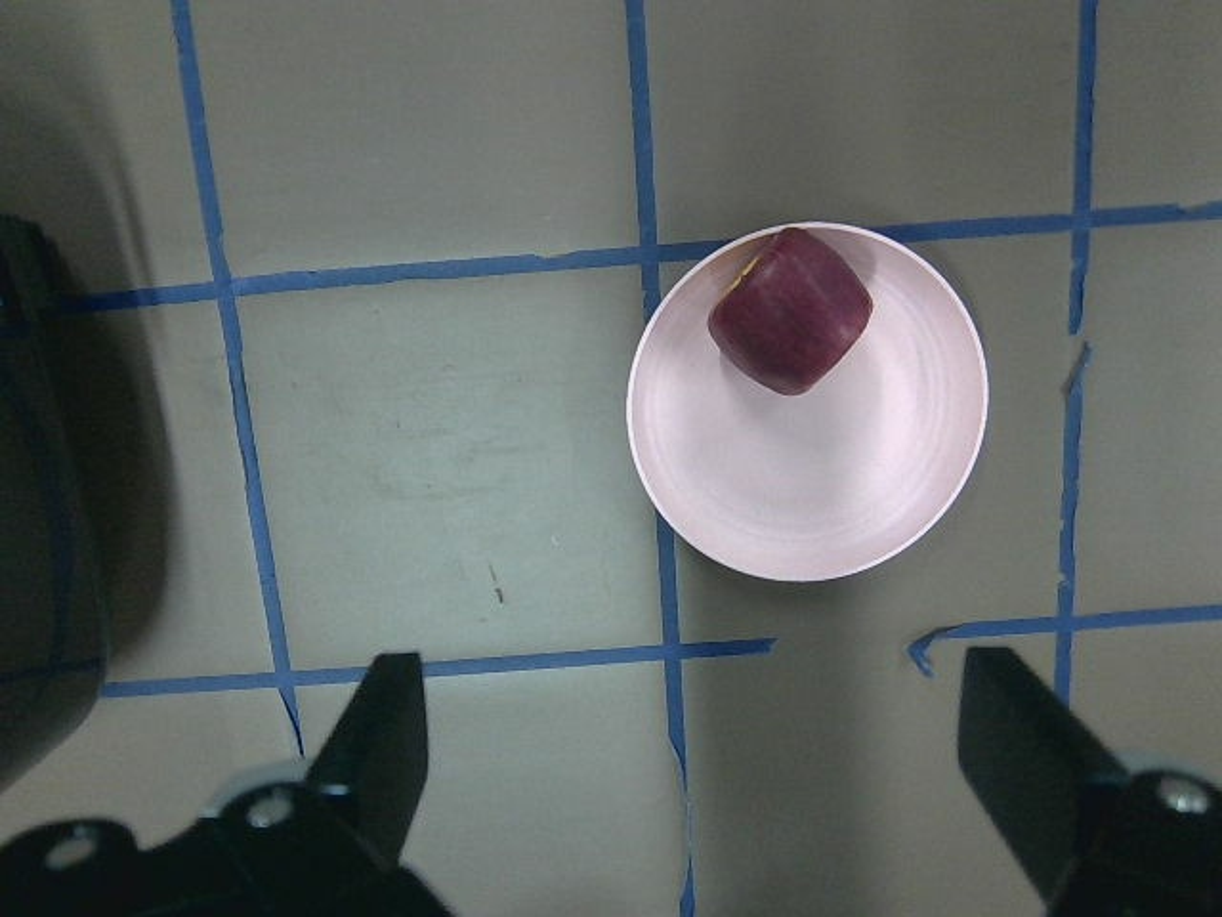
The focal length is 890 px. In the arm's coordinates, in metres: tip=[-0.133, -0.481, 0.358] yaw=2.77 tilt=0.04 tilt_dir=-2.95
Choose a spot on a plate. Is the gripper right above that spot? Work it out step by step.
Plate: at (799, 488)
Going straight down, the gripper lands at: (639, 415)
Offset right in the picture ~ 0.092 m
Offset up in the picture ~ -0.047 m
Picture right, in the arm's axes = (cos(yaw), sin(yaw)) = (cos(2.77), sin(2.77)) = (-0.932, 0.363)
Picture up, in the arm's axes = (-sin(yaw), cos(yaw)) = (-0.363, -0.932)
Move = offset right * picture right + offset up * picture up = 0.092 * (-0.932, 0.363) + (-0.047) * (-0.363, -0.932) = (-0.069, 0.077) m
Goal = tip + move = (-0.133, -0.481) + (-0.069, 0.077) = (-0.202, -0.404) m
Distance to move = sqrt((-0.069)**2 + 0.077**2) = 0.103 m
Lined up (within 0.02 m)? 0.103 >= 0.02, so no
